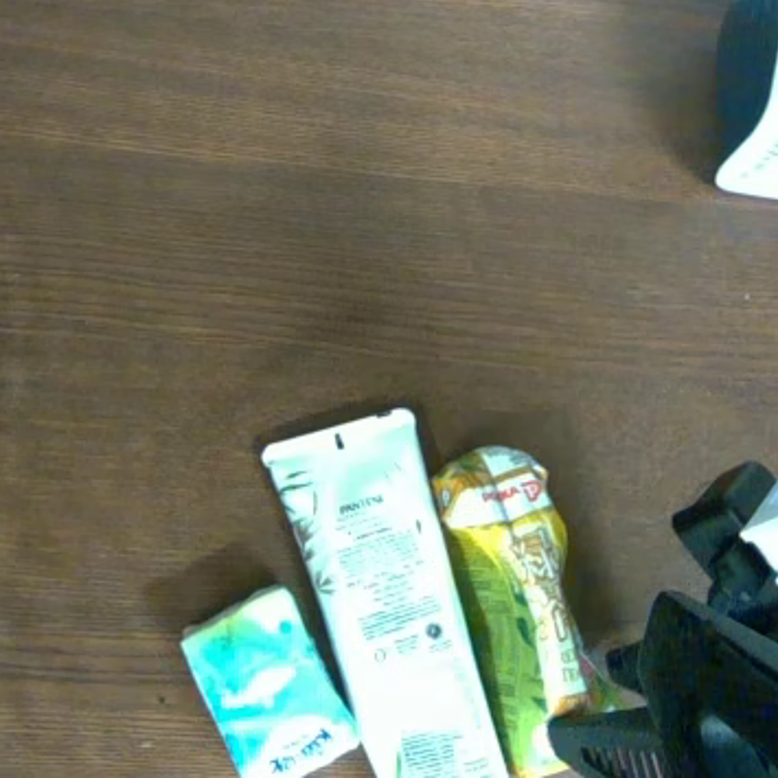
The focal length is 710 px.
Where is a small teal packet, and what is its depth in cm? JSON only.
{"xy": [275, 702], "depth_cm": 30.4}
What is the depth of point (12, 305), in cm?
36.2
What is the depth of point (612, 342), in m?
0.388
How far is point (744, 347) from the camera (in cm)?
39.5
